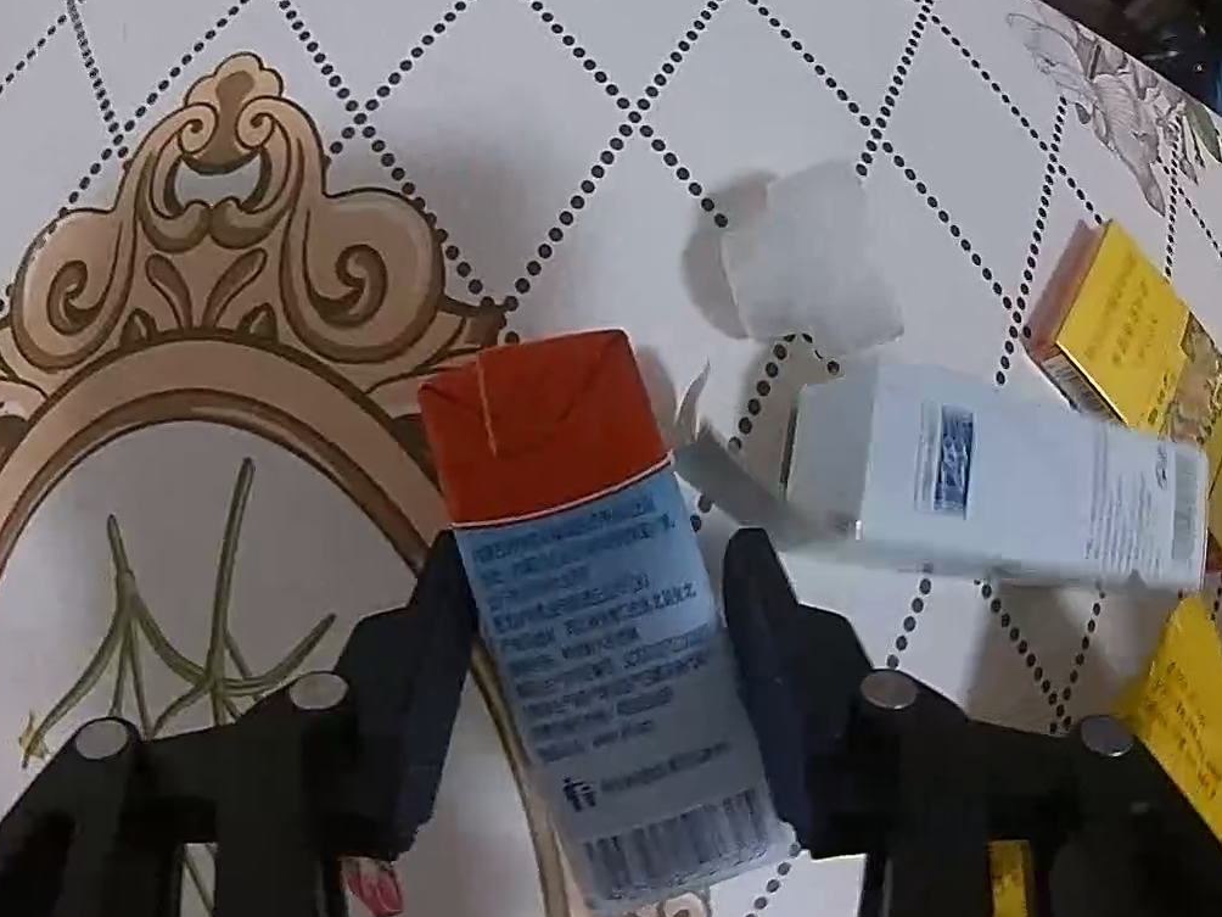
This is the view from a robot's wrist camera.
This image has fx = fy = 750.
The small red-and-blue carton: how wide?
3.3 cm
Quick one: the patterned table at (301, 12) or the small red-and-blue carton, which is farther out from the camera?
The patterned table
